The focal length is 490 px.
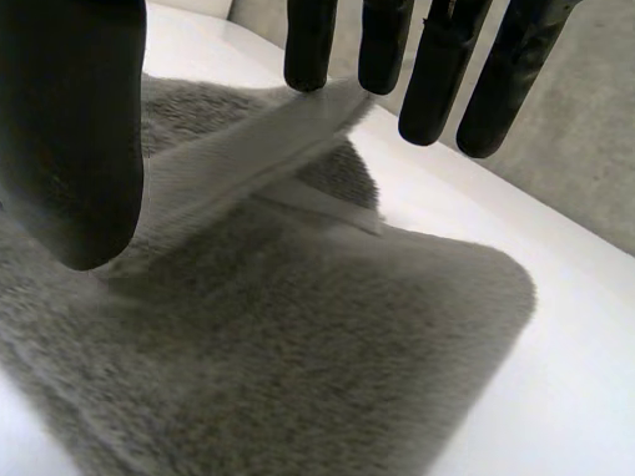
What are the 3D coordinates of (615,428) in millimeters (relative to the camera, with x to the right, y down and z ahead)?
(172, 110, 292)

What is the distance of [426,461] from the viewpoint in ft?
0.718

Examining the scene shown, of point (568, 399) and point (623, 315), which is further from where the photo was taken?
point (623, 315)

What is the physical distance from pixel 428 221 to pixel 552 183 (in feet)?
0.848

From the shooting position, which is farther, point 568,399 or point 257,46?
point 257,46

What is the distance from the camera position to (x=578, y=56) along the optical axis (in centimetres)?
56.1

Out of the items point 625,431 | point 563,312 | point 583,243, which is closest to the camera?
point 625,431

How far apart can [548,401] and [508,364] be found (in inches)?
1.11

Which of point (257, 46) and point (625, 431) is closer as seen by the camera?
point (625, 431)

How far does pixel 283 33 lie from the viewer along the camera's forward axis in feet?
2.730

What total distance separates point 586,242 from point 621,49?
0.708ft

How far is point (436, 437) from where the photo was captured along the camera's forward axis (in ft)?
0.732

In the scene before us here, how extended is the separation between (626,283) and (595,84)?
230 mm

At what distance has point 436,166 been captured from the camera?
1.879ft

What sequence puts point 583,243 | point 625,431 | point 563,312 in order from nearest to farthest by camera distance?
1. point 625,431
2. point 563,312
3. point 583,243

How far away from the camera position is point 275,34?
84.1 centimetres

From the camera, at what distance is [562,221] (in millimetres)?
581

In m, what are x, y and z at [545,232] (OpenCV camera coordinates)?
(0.242, -0.006, 0.528)

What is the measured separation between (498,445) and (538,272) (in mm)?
222

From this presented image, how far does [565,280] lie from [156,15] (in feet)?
2.101

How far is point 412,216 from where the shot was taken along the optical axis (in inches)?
16.84

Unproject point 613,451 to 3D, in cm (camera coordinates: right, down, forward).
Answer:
(16.0, 11.5, 27.4)

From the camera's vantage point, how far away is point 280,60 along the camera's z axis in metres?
0.745
